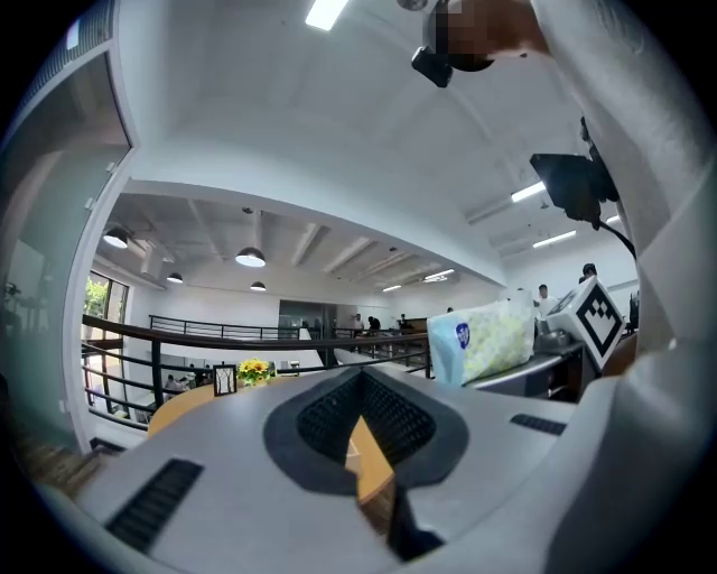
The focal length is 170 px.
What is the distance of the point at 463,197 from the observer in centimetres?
295.0

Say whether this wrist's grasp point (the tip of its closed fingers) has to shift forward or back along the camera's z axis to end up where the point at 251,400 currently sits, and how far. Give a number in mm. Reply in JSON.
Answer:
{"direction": "back", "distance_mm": 48}

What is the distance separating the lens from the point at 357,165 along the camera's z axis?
1913 mm

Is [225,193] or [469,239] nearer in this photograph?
[225,193]

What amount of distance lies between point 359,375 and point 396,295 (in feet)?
22.428

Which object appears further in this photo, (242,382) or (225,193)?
(225,193)

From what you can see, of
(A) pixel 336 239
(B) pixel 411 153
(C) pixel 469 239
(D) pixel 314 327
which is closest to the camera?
(B) pixel 411 153

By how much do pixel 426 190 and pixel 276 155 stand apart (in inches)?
95.37

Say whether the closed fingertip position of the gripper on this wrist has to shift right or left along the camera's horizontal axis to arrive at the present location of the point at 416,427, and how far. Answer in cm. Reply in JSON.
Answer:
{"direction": "right", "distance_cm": 1.8}

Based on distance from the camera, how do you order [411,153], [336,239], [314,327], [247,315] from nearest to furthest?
[411,153]
[336,239]
[247,315]
[314,327]

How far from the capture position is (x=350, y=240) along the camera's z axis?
4.551m

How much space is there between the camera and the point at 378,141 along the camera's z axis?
6.876 ft

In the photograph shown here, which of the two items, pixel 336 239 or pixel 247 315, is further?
pixel 247 315

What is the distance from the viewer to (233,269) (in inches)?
196.26

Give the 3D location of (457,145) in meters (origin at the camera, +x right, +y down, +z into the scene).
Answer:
(1.520, -2.174, 1.923)

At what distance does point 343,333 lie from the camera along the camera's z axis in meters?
6.176

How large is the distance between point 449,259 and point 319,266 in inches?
185.70

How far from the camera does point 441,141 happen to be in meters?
1.935

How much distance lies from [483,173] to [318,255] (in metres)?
4.827

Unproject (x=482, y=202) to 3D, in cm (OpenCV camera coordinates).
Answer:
(267.0, -181.8, 295.4)

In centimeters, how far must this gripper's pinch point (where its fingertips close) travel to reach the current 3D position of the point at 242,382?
93.0

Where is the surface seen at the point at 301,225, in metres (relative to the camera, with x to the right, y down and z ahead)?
(-1.386, -1.477, 3.880)

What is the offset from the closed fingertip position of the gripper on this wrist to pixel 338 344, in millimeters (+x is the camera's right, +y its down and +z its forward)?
(-172, 431, 1239)

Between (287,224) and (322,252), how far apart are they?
1631 mm

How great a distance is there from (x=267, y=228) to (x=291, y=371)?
3817mm

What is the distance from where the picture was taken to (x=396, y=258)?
510.4 cm

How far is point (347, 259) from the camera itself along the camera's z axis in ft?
17.159
